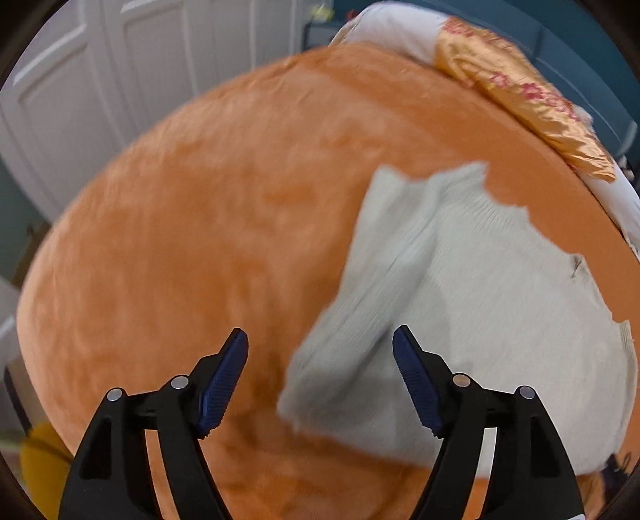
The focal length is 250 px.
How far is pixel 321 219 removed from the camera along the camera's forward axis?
20.2cm

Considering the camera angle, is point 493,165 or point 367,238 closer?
point 367,238

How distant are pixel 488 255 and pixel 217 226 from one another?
0.758ft

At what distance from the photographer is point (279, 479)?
110 mm

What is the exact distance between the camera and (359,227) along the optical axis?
0.610ft

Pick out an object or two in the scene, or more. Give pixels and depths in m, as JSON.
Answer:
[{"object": "cream knitted garment", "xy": [472, 320], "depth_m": 0.155}, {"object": "orange blanket", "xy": [224, 223], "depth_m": 0.188}]

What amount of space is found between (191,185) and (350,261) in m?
0.17

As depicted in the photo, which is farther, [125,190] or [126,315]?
[125,190]

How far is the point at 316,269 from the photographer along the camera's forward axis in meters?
0.18

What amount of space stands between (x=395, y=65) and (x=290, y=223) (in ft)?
2.10

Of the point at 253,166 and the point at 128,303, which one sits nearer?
the point at 128,303

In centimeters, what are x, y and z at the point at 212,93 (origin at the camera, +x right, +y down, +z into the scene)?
(-17.8, -28.6, 30.0)

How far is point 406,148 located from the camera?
27.1 centimetres

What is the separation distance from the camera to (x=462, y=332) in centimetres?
15.1

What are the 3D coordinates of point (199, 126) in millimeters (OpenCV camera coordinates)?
(-155, -182, 250)

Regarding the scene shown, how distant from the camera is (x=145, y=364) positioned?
0.417 ft

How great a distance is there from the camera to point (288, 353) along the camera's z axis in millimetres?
151

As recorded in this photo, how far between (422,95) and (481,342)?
489 millimetres
